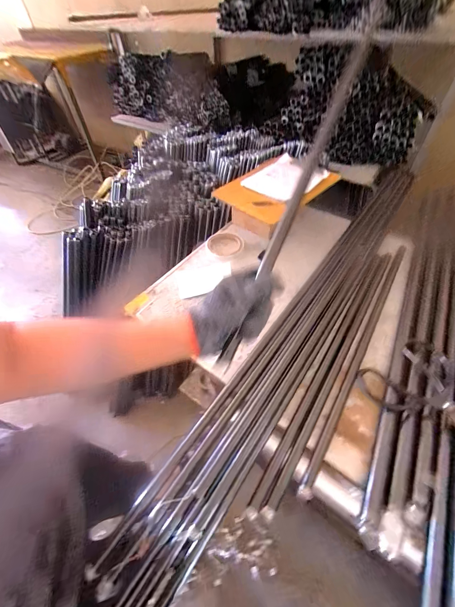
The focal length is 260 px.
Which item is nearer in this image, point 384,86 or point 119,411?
point 384,86

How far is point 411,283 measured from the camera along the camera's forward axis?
56.7cm

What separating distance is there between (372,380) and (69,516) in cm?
46.3

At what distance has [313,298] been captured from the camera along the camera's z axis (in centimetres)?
54.6

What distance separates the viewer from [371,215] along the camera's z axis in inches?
28.59

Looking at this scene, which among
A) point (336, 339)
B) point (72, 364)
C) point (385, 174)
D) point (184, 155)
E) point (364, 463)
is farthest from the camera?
point (184, 155)

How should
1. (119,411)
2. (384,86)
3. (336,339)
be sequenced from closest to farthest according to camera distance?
(336,339) < (384,86) < (119,411)

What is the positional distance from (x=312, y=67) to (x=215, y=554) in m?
1.647

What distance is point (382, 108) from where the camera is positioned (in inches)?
30.84

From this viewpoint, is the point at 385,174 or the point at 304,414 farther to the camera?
the point at 385,174

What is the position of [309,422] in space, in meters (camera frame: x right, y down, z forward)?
(0.132, 0.191, 0.411)

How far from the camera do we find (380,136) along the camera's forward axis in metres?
0.819

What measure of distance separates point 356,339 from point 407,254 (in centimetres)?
29.9

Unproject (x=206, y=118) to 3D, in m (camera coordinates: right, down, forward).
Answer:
(-0.091, -0.789, 1.096)

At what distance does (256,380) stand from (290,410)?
0.236ft

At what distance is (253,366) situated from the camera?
46.2cm

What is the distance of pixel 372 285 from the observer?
57.2 cm

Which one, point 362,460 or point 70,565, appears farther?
point 362,460

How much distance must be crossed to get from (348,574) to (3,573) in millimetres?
1082

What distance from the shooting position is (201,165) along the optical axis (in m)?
1.057

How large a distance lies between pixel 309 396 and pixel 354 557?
845mm

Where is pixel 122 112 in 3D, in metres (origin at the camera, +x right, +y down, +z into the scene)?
(-0.559, -1.012, 1.363)

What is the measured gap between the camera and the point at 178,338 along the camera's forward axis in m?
0.285
